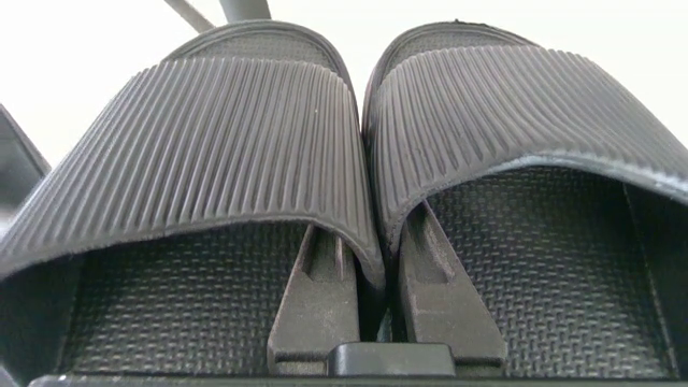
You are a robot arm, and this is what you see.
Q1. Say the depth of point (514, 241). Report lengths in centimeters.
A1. 10.6 centimeters.

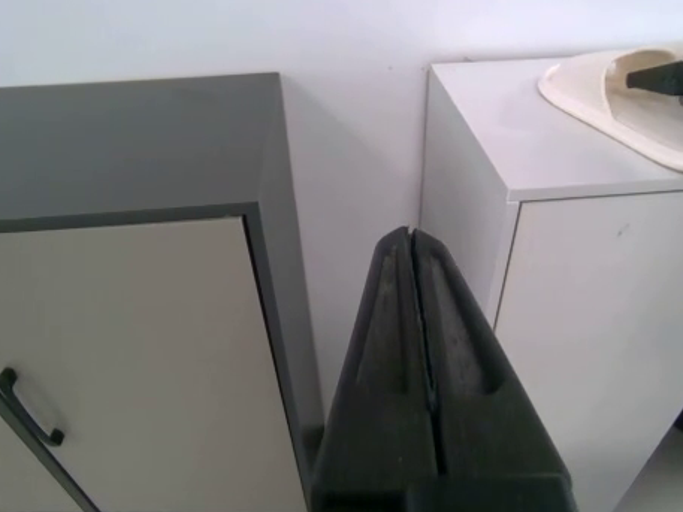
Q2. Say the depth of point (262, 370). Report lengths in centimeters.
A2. 44.6 centimeters.

